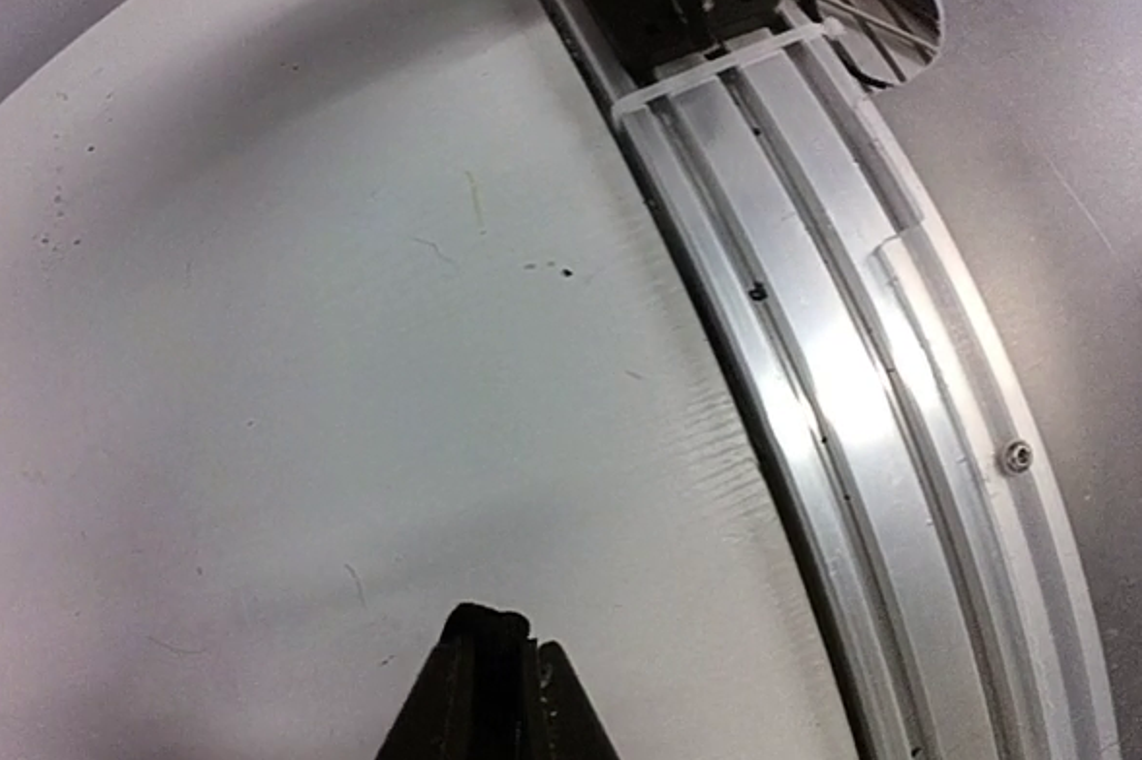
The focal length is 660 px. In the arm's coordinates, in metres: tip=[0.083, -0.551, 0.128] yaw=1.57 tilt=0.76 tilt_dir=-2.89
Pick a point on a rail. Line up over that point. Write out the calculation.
Rail: pixel (871, 380)
Going straight down, the gripper lands at: (507, 663)
Error right in the image: about 0.095 m
Error up in the image: about 0.061 m
Image right, in the arm's axes = (cos(yaw), sin(yaw)) = (cos(1.57), sin(1.57)) = (0.001, 1.000)
Image up, in the arm's axes = (-sin(yaw), cos(yaw)) = (-1.000, 0.001)
Move = error right * image right + error up * image up = 0.095 * (0.001, 1.000) + 0.061 * (-1.000, 0.001) = (-0.061, 0.095) m
Target = tip + move = (0.083, -0.551) + (-0.061, 0.095) = (0.022, -0.456) m
Length of the move = sqrt((-0.061)^2 + 0.095^2) = 0.113 m
Lined up to begin with (within 0.02 m)? 0.113 >= 0.02, so no
